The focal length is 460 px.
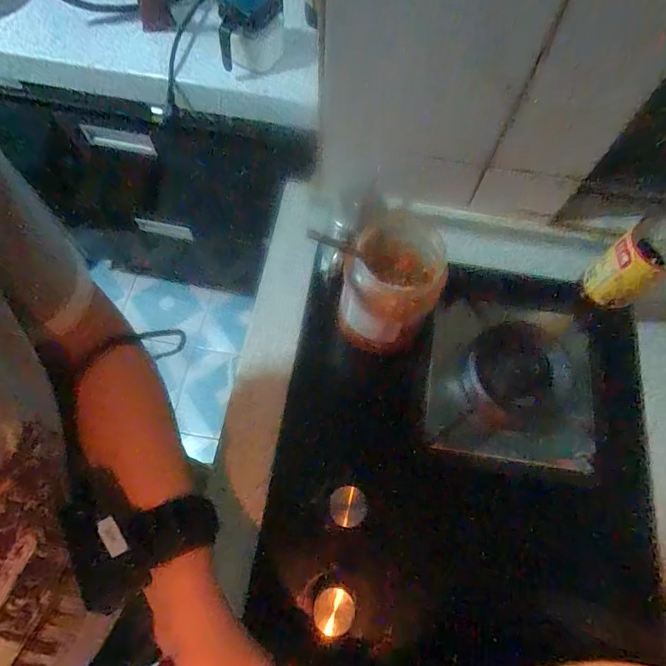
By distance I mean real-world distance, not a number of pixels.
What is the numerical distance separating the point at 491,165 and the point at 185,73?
48.8 centimetres

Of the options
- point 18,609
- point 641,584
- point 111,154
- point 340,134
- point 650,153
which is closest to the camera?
point 18,609

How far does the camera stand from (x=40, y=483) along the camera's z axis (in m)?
0.262

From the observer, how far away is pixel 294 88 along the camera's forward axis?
642mm

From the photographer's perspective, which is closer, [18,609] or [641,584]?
[18,609]

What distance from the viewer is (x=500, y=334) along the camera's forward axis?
1.794 ft

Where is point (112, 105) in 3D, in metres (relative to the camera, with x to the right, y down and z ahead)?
(-0.358, -0.370, 0.741)

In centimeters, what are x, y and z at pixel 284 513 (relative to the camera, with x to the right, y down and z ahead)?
(-5.4, 20.3, 51.3)

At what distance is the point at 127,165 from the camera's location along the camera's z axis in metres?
0.851

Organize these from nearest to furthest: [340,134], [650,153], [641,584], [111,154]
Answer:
[641,584] → [650,153] → [340,134] → [111,154]

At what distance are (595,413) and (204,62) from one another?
71.6 centimetres

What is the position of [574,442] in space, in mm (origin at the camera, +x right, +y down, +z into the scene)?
(274, 124, 518)

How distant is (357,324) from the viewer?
509 millimetres

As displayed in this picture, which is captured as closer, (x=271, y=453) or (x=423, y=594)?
(x=423, y=594)

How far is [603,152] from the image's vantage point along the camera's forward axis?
533mm

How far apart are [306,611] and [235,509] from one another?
128 millimetres

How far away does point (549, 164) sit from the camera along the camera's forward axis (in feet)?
1.820

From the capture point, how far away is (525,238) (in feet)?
2.100

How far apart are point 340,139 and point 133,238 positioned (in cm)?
58.8

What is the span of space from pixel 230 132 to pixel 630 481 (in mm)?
732

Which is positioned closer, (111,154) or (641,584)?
(641,584)

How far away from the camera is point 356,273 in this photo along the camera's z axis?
1.465ft

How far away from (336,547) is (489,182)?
0.490 metres
